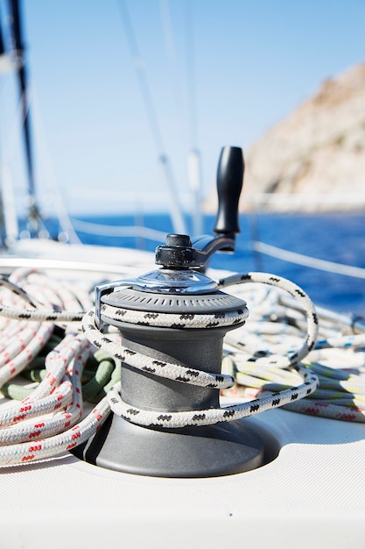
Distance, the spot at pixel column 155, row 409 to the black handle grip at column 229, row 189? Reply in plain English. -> The actual distance between the spot at pixel column 155, row 409 and the black handle grip at column 229, row 189 is close to 44.0 cm.
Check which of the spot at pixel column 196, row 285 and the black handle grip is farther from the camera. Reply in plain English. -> Between the spot at pixel column 196, row 285 and the black handle grip, the more distant from the lens is the black handle grip.
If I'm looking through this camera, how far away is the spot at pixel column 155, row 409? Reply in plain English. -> The spot at pixel column 155, row 409 is at a depth of 83.1 cm.
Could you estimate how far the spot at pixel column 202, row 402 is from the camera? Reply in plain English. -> The spot at pixel column 202, row 402 lies at roughly 84.3 cm from the camera.
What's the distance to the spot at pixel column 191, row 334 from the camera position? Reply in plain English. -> The estimated depth of the spot at pixel column 191, row 334 from the camera is 80.2 cm.
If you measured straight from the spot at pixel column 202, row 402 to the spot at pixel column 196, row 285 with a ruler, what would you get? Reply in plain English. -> The spot at pixel column 202, row 402 and the spot at pixel column 196, row 285 are 10.4 cm apart.
